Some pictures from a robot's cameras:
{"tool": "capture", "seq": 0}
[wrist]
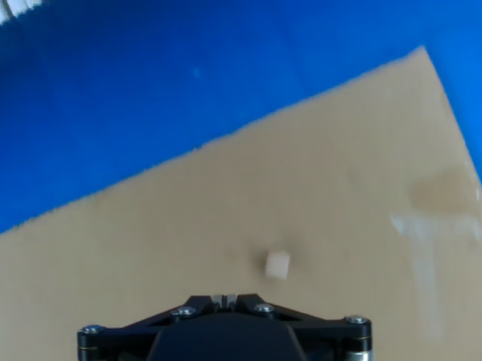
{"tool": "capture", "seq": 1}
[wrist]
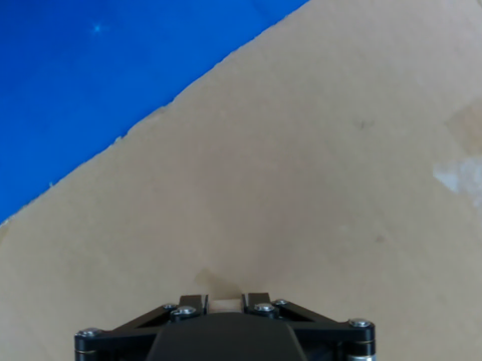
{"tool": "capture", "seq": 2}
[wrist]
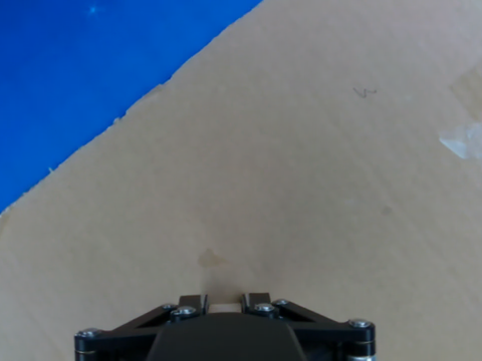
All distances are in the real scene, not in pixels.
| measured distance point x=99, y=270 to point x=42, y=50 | 5.6 inches |
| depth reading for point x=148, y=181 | 11.0 inches |
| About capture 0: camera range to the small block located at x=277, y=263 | 17.0 inches |
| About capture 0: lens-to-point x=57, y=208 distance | 17.2 inches |
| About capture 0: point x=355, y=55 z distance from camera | 17.4 inches |
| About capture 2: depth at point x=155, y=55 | 11.0 inches |
